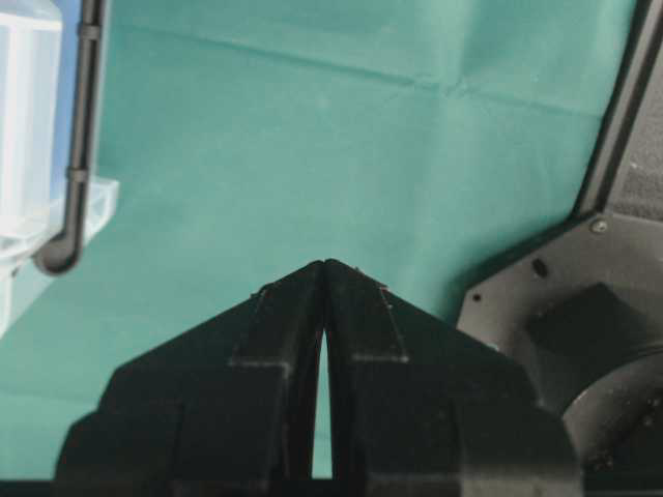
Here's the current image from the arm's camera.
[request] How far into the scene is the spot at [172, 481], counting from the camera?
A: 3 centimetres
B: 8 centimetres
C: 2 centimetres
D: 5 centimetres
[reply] B
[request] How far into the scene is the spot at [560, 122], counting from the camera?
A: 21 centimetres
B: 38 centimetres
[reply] B
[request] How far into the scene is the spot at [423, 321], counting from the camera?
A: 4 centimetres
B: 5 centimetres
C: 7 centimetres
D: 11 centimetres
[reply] D
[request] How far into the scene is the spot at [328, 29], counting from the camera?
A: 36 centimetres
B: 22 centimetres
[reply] A
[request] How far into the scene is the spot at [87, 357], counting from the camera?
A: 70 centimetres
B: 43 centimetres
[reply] B
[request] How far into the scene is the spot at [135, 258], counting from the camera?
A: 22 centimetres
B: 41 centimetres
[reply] B
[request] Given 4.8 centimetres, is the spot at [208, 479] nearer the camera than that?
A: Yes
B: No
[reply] B
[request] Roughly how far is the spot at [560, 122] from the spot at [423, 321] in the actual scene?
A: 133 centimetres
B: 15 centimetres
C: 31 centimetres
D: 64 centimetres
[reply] C
